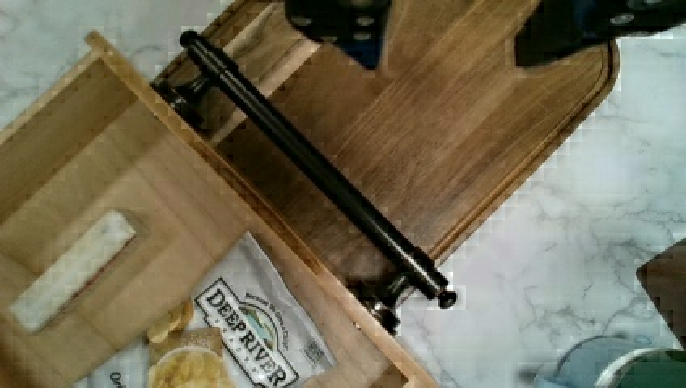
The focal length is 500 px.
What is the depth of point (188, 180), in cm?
44.5
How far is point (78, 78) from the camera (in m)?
0.384
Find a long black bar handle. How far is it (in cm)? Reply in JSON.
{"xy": [316, 165], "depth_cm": 38.8}
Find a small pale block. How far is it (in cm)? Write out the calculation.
Location: (68, 267)
Opposite edges: (19, 323), (126, 215)
Span in the image = √((126 − 19)² + (323 − 215)²) = 152 px
Physical span ≈ 11.8 cm
Distance = focal length × physical span ÷ span in the image = 500 × 11.8 ÷ 152 = 38.8 cm
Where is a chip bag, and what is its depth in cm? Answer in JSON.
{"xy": [243, 332], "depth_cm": 39.5}
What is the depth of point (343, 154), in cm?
46.1
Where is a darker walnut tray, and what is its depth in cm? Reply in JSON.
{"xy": [452, 138], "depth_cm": 46.0}
